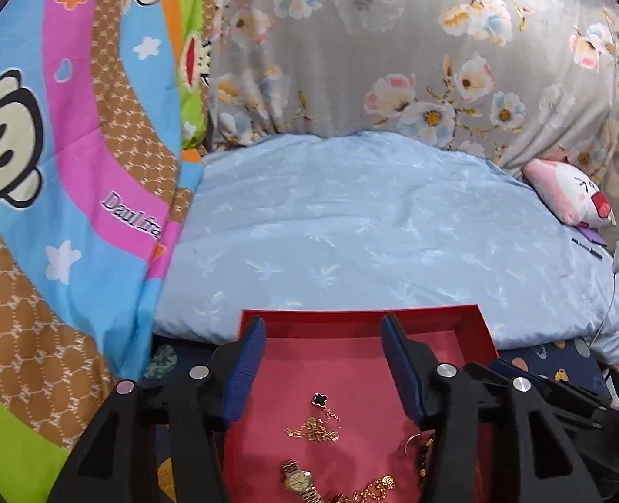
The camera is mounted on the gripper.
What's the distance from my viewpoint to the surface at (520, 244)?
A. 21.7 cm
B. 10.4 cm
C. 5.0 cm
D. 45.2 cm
D
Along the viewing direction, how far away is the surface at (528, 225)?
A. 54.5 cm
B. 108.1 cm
A
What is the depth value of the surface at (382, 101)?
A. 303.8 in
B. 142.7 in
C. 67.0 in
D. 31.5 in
D
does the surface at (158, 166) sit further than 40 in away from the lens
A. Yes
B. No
B
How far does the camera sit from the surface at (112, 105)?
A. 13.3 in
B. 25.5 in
A
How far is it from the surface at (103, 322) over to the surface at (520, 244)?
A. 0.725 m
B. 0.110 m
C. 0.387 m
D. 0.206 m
A
